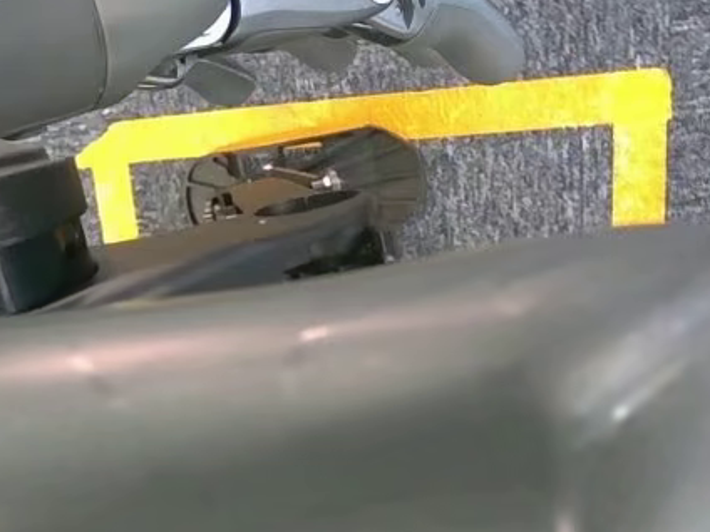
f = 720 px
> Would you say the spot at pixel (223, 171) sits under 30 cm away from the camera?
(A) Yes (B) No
B
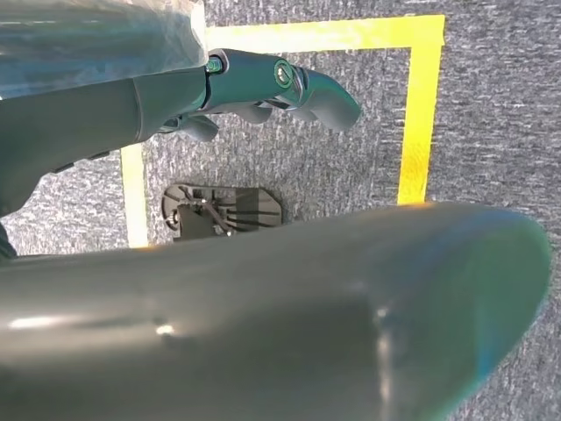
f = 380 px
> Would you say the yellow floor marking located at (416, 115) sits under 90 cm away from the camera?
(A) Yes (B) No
A
